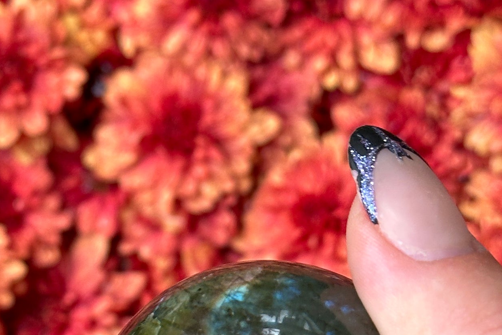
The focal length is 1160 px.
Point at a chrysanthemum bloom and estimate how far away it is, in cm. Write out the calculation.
Pixel: (178, 136)
Edge pixels: (85, 152), (278, 122)
Size in the image = √((278 − 85)² + (152 − 122)²) = 195 px
True size ≈ 4.4 cm
Distance = focal length × true size / size in the image = 1160 × 4.4 / 195 = 26.2 cm
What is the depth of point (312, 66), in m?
0.27
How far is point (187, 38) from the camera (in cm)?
26.1
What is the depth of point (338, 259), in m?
0.26
